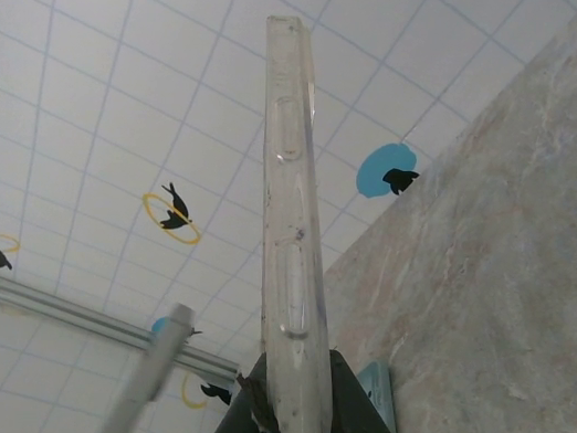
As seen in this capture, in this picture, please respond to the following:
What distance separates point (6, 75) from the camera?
51.4cm

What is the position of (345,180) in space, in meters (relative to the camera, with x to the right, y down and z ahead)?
(0.073, -0.046, 0.559)

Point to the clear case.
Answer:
(294, 249)

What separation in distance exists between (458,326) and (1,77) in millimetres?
569

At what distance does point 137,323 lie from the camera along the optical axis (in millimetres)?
842

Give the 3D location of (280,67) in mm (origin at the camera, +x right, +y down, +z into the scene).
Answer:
(-2, -42, 122)

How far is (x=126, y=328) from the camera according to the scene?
2.742 ft

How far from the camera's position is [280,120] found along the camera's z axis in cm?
11.0

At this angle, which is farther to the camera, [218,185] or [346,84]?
[218,185]

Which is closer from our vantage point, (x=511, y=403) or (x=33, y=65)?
(x=511, y=403)

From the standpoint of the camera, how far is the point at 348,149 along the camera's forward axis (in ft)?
1.731

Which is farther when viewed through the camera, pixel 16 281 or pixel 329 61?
pixel 16 281

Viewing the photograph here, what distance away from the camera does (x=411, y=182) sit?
523 millimetres

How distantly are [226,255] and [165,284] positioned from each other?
5.72 inches

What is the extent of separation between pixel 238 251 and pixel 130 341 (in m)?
0.332

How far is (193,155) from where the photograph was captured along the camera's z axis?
0.562 m

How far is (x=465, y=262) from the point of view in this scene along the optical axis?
37.0cm

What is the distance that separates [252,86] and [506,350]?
14.26 inches
